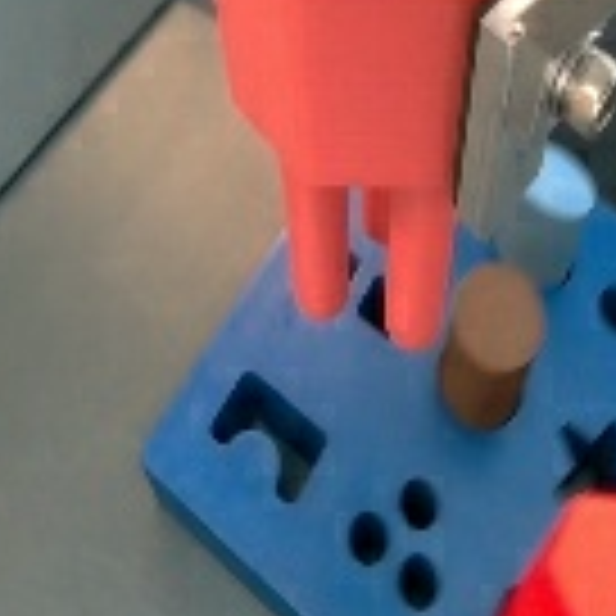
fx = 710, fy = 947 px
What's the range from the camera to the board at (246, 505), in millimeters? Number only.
335
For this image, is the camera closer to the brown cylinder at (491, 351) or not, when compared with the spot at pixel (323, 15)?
No.
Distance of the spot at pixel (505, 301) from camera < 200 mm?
No.
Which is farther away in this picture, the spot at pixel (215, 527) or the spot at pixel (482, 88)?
spot at pixel (215, 527)
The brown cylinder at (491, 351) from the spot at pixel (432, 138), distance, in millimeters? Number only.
189
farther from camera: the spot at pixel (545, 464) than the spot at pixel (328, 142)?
Yes.
